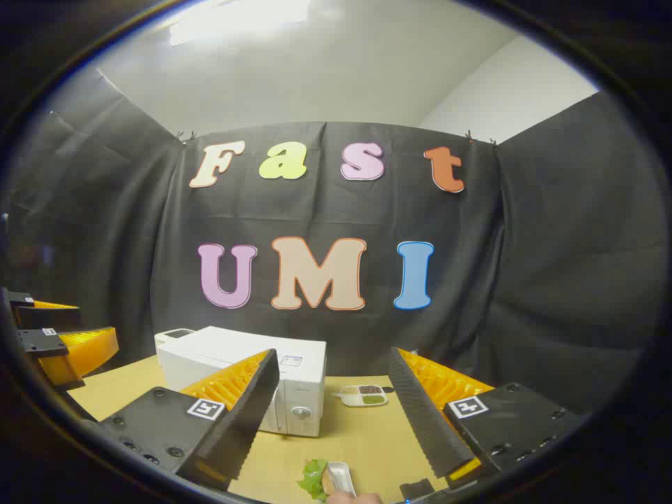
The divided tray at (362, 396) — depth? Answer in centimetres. 64.4
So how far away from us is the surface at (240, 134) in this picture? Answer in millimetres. 937
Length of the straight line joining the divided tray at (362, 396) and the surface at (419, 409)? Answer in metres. 0.758
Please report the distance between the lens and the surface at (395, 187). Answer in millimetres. 899
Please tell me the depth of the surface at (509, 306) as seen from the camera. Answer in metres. 0.712
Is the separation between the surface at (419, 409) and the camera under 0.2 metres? yes
